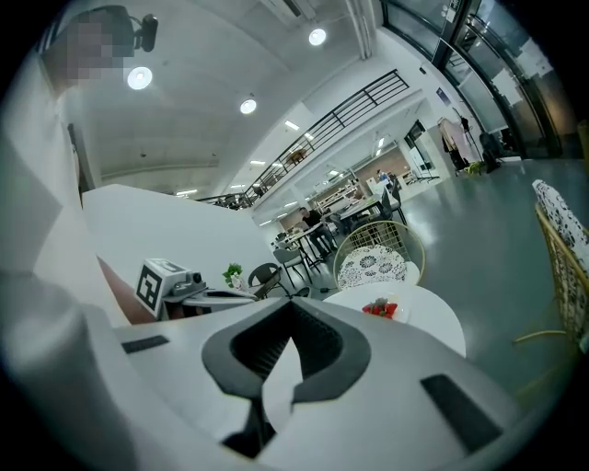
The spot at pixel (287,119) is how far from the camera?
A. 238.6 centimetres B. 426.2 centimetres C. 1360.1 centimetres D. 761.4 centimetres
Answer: B. 426.2 centimetres
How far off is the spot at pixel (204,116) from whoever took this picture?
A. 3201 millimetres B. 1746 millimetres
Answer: A. 3201 millimetres
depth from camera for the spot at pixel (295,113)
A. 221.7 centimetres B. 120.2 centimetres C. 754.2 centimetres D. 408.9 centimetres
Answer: D. 408.9 centimetres
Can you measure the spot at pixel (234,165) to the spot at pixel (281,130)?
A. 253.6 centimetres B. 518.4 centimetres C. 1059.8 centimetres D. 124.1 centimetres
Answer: A. 253.6 centimetres
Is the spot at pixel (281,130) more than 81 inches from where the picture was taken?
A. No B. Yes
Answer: B. Yes
